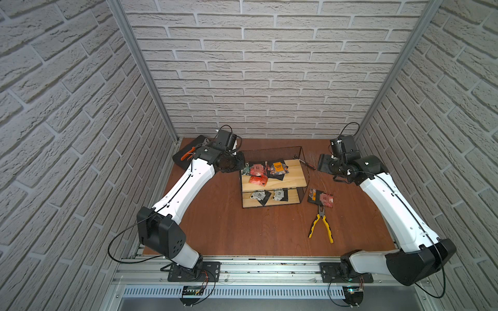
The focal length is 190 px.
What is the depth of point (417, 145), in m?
0.78
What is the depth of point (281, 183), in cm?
83.5
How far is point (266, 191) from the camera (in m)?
0.96
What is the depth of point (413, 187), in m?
0.80
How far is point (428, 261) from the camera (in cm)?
37.9
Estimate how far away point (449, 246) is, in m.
0.40
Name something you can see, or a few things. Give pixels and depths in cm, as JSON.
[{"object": "yellow black pliers", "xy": [321, 208], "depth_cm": 92.3}]
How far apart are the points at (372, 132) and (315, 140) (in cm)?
32.3
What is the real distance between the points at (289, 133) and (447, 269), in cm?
92.5
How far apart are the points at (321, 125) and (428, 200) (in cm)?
64.5
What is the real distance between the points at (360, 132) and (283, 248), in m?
0.86
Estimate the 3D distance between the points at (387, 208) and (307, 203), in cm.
51.5
